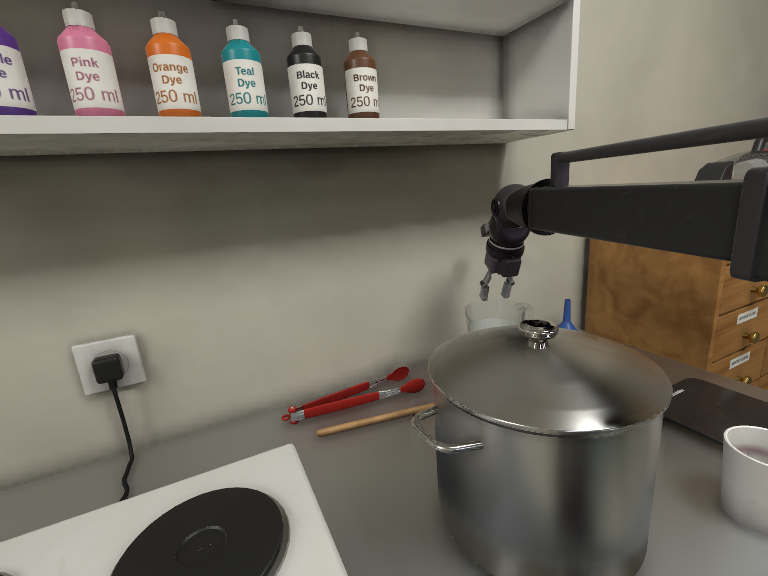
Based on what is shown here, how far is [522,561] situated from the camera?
366mm

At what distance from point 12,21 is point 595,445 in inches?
32.40

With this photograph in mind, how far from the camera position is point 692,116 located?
3.810ft

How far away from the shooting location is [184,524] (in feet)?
1.271

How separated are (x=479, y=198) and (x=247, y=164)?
1.651ft

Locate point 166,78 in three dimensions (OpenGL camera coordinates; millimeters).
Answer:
(-275, 265, -482)

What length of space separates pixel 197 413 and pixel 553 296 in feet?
2.954

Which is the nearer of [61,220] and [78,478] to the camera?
[61,220]

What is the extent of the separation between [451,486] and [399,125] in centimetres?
48.3

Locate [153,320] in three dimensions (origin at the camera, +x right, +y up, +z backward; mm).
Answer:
(-381, -54, -631)

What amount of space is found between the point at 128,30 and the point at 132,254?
31.9 cm

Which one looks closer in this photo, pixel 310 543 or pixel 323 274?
pixel 310 543

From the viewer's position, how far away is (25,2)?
48.9 cm

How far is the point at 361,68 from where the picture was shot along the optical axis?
586 mm

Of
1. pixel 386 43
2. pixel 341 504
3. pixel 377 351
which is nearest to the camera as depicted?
pixel 341 504

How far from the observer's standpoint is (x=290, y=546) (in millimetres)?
365

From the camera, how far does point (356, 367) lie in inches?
32.16

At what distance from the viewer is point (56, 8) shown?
1.649ft

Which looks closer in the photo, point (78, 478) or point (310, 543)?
point (310, 543)

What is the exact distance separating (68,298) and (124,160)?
8.84 inches

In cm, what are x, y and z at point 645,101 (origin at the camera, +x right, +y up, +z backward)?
(72.4, 51.6, -105.5)

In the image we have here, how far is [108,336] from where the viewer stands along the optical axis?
0.607m

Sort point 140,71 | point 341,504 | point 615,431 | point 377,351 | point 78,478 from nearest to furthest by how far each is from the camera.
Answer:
1. point 615,431
2. point 341,504
3. point 140,71
4. point 78,478
5. point 377,351
